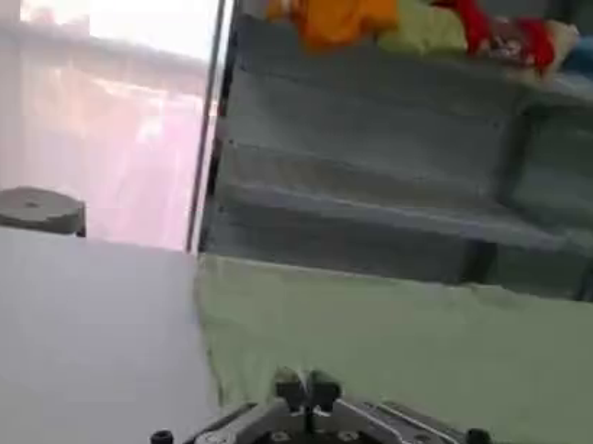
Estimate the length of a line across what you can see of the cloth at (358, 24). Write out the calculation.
True span ≈ 20.0 cm
Edge pixels: (294, 24), (397, 24)
Span in pixels = 397 - 294 = 103 px
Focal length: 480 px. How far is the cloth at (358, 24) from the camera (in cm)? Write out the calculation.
Distance = focal length · true span / span in pixels = 480 · 20.0 / 103 = 93.2 cm
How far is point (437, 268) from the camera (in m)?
1.584
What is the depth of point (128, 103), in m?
1.451
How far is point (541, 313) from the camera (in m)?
0.548
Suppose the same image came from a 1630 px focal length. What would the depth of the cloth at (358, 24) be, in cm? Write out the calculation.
Distance = focal length · true span / span in pixels = 1630 · 20.0 / 103 = 316.5 cm
